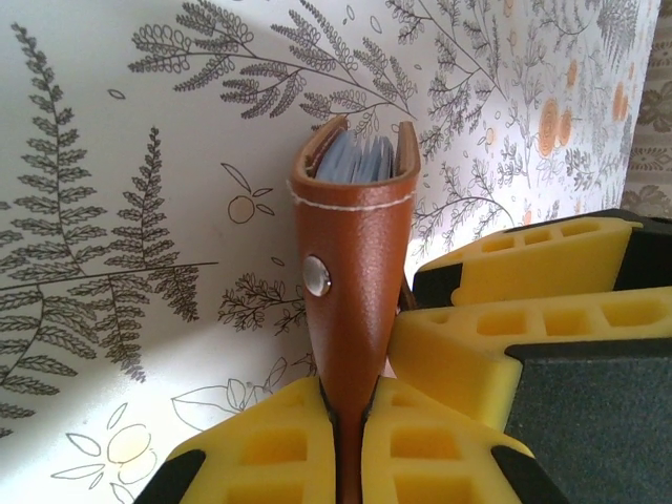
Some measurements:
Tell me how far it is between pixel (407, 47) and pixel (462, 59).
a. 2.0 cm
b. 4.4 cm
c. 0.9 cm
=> b
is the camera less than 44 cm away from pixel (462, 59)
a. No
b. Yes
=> b
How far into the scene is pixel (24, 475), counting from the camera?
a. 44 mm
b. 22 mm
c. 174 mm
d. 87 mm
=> d
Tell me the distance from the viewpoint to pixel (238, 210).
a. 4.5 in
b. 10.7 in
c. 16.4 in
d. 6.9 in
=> a
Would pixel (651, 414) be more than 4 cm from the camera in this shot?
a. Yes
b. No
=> a
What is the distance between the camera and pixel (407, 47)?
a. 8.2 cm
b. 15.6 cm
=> b
